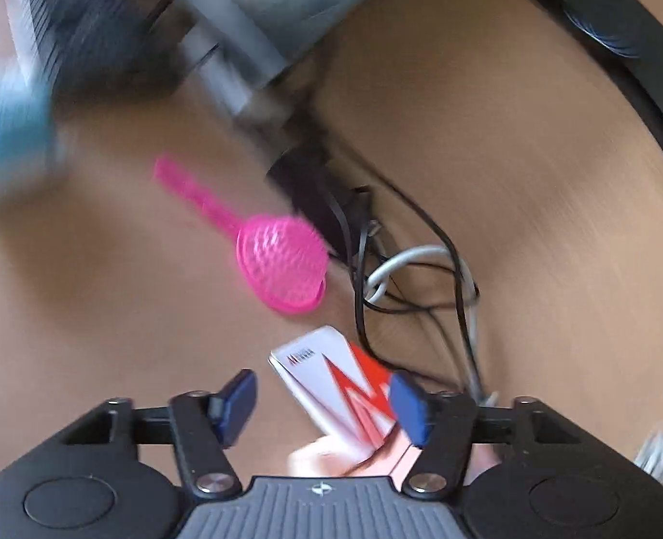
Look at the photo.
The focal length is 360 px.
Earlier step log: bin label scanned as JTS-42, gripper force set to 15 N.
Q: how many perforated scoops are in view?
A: just one
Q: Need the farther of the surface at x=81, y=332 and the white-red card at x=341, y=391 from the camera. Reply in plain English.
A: Looks like the white-red card at x=341, y=391.
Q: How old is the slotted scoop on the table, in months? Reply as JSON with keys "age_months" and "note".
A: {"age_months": null, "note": "can't tell the age from a photo"}
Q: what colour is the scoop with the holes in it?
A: bright pink
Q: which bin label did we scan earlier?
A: The scanned bin label was JTS-42.
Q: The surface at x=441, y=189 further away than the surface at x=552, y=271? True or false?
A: True.
